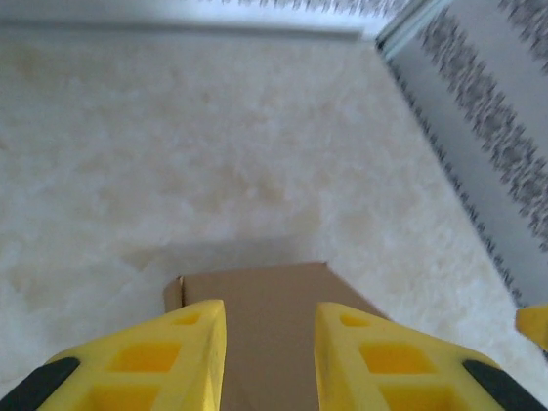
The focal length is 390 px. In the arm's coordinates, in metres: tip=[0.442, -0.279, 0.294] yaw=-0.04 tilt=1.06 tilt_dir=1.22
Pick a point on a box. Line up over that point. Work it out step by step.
Box: pixel (263, 283)
Spot straight below the gripper: (104, 373)
Offset right in the image ≈ 0.112 m
Offset up in the image ≈ 0.075 m
Image right, in the arm's axes = (cos(yaw), sin(yaw)) = (cos(-0.04), sin(-0.04)) = (0.999, -0.040)
Image up, in the arm's axes = (-sin(yaw), cos(yaw)) = (0.040, 0.999)
Move = offset right × image right + offset up × image up = 0.112 × (0.999, -0.040) + 0.075 × (0.040, 0.999) = (0.115, 0.070) m
New position = tip + move = (0.442, -0.279) + (0.115, 0.070) = (0.557, -0.209) m
Length of the move = √(0.115² + 0.070²) = 0.135 m
Lined up before moving (within 0.02 m)? 0.135 ≥ 0.02, so no
